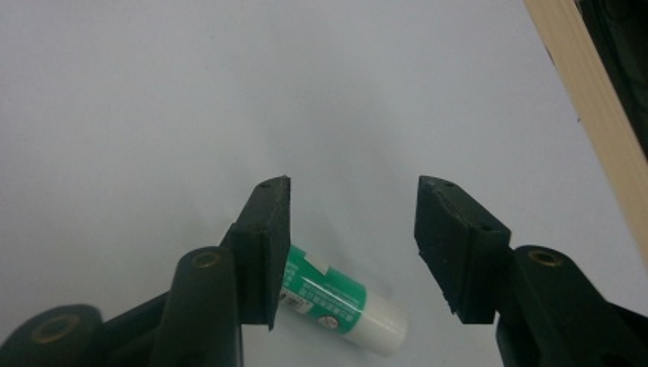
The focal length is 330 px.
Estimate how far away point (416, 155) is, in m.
0.20
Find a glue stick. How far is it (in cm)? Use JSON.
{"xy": [323, 294], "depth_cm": 14.4}
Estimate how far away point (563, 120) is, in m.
0.24
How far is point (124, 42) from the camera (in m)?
0.16
